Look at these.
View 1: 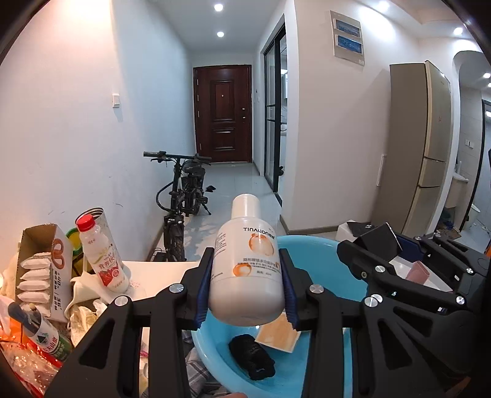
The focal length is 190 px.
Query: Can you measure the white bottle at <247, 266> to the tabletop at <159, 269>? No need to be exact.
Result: Looks like 417 mm.
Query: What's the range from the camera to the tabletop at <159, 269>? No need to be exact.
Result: Depth: 416 mm.
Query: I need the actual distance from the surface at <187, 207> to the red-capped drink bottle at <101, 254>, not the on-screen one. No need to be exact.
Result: Around 1454 mm, point to point.
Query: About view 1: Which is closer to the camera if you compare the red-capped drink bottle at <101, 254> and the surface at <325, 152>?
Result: Should be the red-capped drink bottle at <101, 254>.
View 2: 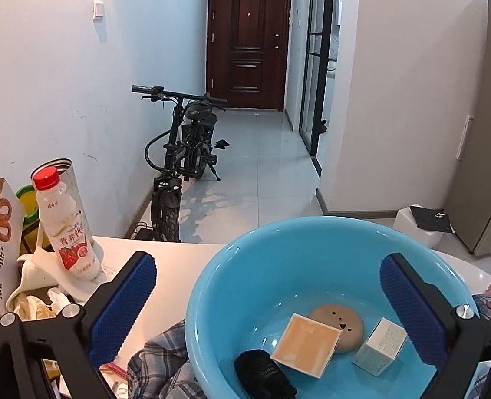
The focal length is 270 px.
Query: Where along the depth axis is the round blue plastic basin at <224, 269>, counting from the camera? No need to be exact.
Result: The camera is 278 mm from the round blue plastic basin at <224, 269>.
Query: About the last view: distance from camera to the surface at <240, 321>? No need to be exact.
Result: Roughly 293 mm from the viewpoint.
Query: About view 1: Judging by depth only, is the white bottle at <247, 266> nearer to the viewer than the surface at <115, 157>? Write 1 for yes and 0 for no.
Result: 1
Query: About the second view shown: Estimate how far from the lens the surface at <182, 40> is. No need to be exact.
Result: The camera is 2209 mm from the surface at <182, 40>.
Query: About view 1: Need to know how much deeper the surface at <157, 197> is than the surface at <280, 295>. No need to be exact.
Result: by 1135 mm
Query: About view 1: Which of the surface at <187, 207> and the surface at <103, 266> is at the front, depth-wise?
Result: The nearer one is the surface at <103, 266>.
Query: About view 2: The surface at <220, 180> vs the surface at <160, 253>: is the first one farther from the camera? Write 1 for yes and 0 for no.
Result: 1
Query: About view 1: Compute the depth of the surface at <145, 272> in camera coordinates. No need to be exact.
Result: Its depth is about 403 mm.
